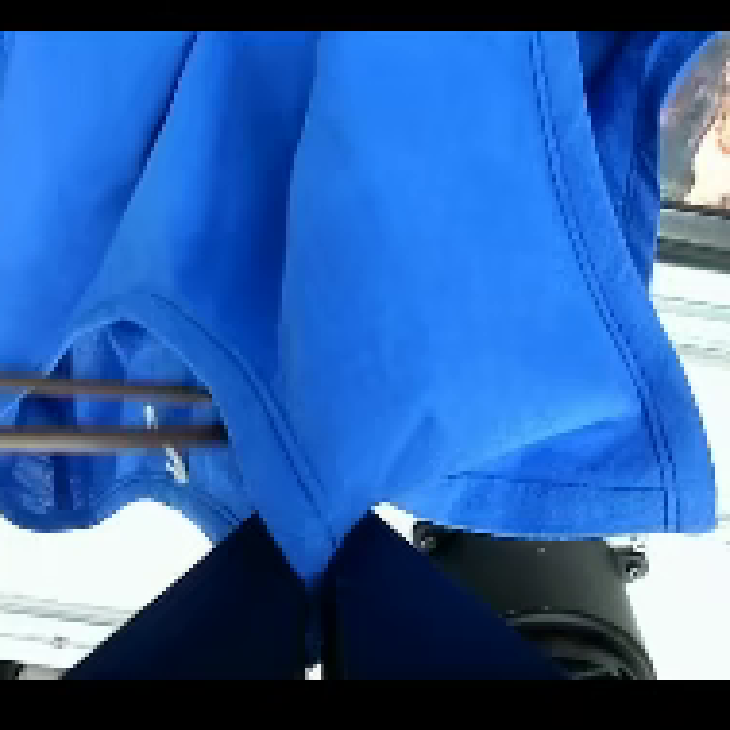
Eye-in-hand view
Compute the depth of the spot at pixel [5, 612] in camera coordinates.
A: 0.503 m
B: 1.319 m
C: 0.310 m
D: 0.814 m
A
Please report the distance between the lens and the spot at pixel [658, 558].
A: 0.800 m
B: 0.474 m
B
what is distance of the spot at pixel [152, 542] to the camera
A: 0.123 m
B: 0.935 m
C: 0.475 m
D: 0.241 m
C
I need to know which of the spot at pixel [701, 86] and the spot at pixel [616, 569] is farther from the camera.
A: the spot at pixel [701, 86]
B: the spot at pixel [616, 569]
B
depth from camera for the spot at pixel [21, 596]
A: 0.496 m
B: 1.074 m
A
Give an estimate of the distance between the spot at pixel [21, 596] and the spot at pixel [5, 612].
0.017 m
